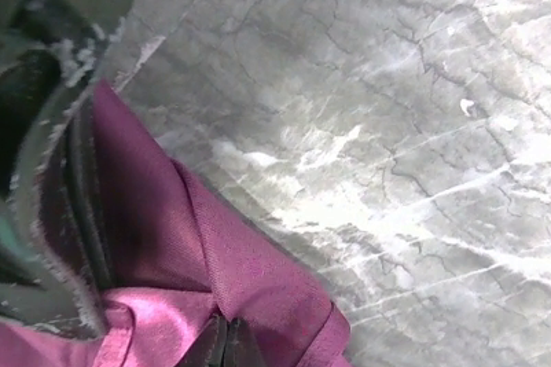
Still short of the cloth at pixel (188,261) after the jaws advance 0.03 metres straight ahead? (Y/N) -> N
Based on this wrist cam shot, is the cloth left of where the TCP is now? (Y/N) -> Y
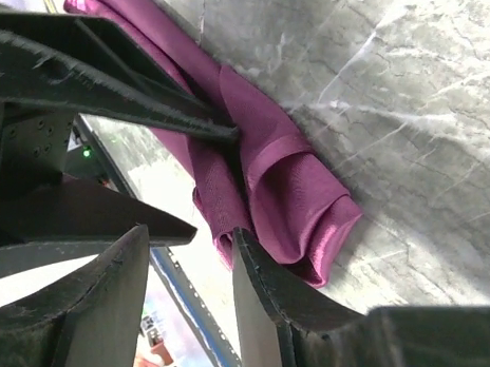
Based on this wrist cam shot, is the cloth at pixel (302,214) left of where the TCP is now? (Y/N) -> N
